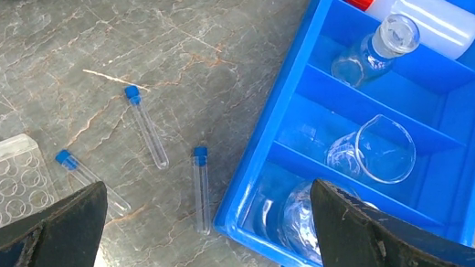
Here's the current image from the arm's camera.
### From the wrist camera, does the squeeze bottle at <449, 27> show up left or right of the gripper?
right

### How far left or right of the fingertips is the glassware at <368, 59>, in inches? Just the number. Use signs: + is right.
6.1

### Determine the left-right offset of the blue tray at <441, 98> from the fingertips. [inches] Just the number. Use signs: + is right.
10.5

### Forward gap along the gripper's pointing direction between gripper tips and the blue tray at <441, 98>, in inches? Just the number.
8.7

